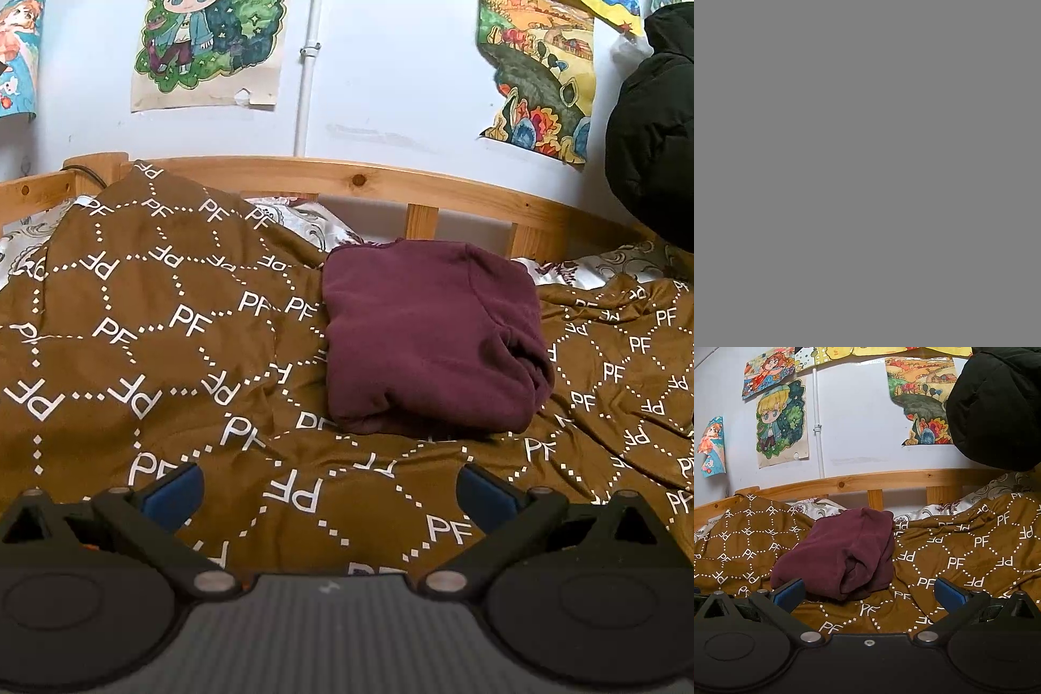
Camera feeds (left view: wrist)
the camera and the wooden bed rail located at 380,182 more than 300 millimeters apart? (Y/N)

Y

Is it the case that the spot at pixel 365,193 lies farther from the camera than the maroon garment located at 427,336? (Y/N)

Y

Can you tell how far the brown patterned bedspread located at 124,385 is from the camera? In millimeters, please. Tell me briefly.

Measured from the camera, the brown patterned bedspread located at 124,385 is 229 millimeters away.

